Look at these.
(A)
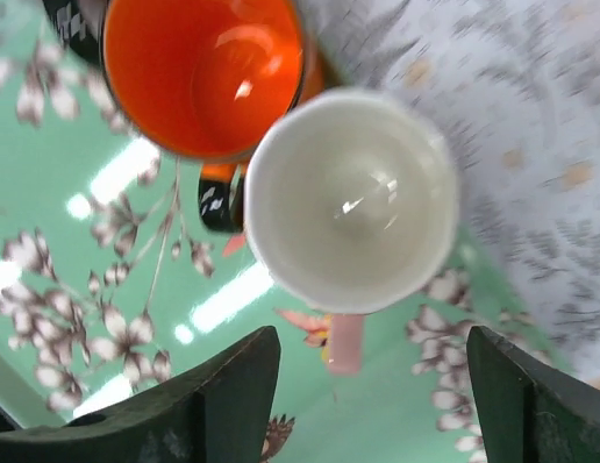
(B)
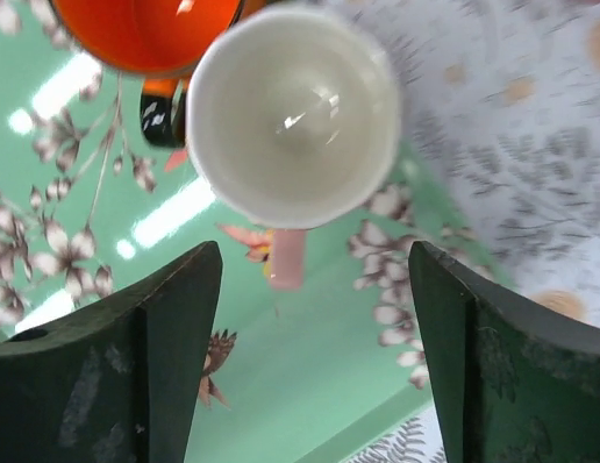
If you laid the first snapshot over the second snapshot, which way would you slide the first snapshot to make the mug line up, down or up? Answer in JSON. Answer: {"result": "up"}
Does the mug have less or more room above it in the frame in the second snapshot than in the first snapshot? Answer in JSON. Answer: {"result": "less"}
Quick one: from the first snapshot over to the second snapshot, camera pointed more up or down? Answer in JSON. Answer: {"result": "down"}
